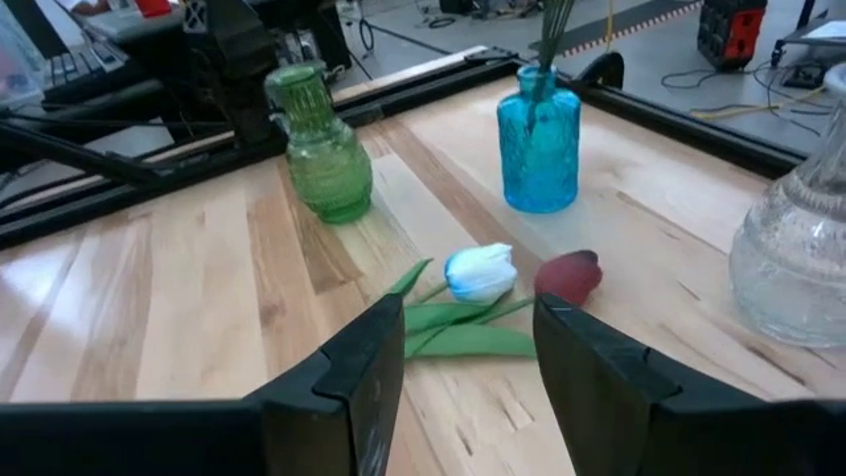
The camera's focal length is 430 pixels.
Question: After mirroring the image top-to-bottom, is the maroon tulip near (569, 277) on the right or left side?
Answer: right

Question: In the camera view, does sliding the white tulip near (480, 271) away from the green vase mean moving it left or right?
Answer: right

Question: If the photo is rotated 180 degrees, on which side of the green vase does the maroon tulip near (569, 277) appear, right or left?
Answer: left

